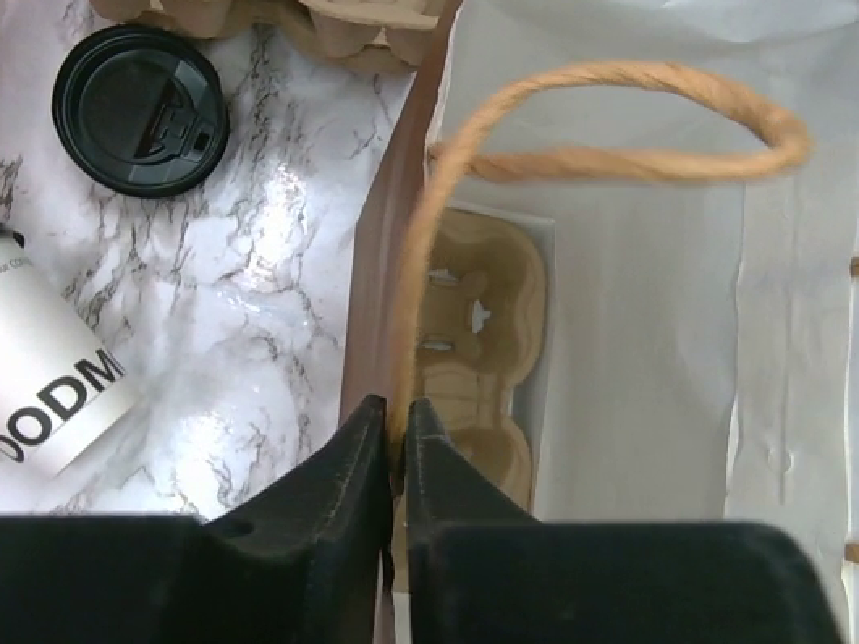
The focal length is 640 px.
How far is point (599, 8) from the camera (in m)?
0.17
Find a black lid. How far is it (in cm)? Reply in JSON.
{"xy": [139, 115], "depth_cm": 36.2}
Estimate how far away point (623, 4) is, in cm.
17.0
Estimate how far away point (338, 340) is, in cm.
39.4
